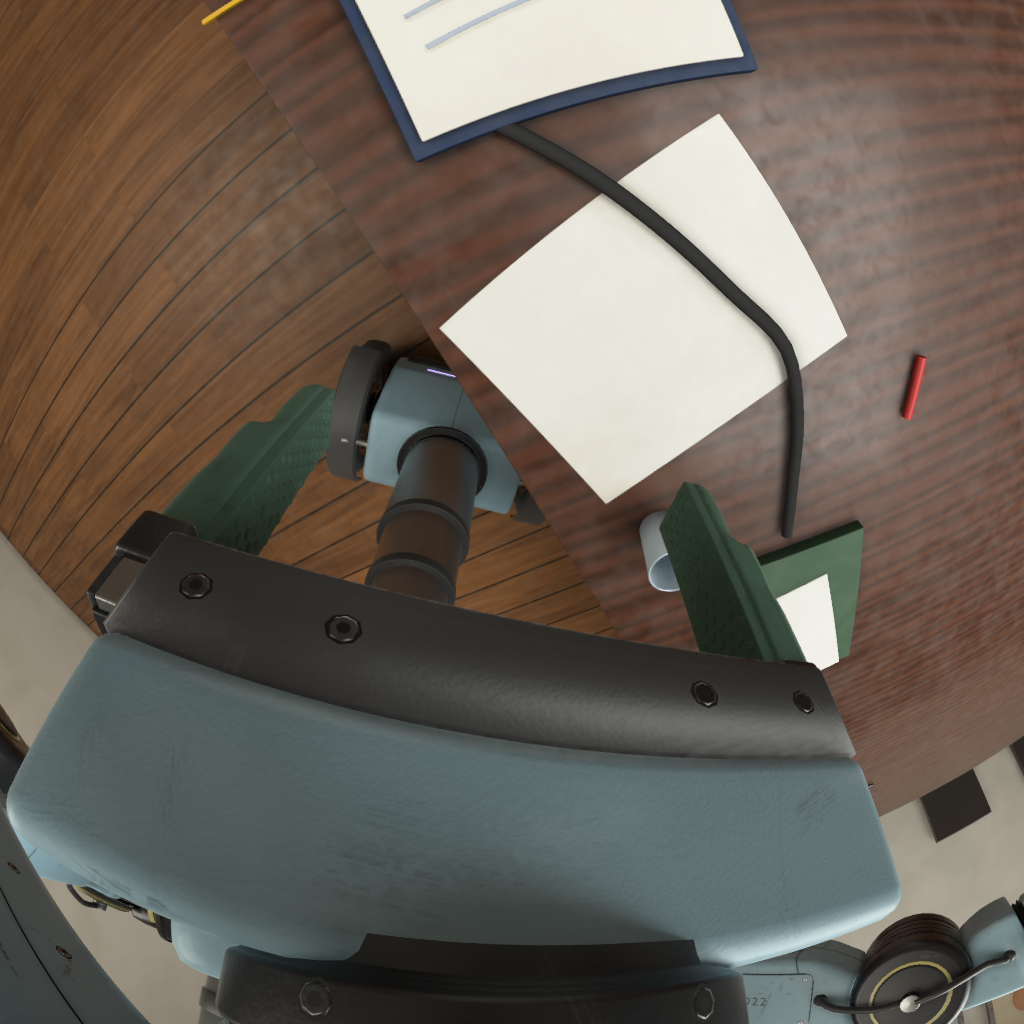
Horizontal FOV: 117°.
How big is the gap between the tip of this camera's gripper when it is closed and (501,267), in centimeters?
39.5

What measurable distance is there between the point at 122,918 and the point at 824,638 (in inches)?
128.85

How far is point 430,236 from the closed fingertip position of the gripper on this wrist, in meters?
0.41

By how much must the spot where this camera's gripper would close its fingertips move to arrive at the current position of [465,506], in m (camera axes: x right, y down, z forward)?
(-0.081, 0.006, 0.730)

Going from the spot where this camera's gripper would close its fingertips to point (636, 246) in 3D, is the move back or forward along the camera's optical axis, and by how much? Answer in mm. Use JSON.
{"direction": "forward", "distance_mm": 298}

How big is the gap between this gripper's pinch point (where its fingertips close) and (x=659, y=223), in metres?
0.41

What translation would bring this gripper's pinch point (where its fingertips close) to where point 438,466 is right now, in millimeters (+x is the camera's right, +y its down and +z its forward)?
(-134, -68, 761)

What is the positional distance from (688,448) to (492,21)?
52.3 centimetres

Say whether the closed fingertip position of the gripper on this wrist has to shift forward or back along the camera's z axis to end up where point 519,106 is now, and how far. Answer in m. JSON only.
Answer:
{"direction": "forward", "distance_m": 0.207}

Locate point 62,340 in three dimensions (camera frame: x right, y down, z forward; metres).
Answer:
(-1.595, -0.608, 1.190)

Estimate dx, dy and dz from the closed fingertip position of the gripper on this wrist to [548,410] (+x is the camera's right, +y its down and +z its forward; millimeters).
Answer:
(43, -100, 408)

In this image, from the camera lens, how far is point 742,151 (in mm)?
379

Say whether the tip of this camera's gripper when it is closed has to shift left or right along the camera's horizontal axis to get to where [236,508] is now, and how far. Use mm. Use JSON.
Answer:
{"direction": "left", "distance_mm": 52}

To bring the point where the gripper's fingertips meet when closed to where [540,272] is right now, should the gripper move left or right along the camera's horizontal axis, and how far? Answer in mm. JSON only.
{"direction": "right", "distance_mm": 30}

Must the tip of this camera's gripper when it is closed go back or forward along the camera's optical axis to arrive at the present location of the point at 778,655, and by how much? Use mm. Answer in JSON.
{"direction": "back", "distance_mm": 57}

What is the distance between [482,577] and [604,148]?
1482mm

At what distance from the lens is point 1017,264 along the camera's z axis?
0.38 meters

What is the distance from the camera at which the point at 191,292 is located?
115.3cm

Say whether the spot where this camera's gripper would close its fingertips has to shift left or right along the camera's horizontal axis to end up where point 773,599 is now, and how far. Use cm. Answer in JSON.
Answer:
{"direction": "right", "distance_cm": 6.7}

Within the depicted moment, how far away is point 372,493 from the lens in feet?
5.08
